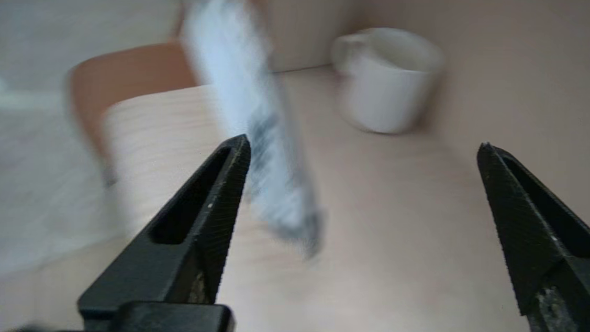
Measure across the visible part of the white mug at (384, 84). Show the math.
True span: about 12.4 cm
Edges: (379, 133), (391, 28)
Span in pixels = sqrt((391 - 379)^2 + (133 - 28)^2) = 106 px
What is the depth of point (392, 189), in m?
0.360
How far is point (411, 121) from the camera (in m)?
0.426
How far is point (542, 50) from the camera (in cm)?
29.9
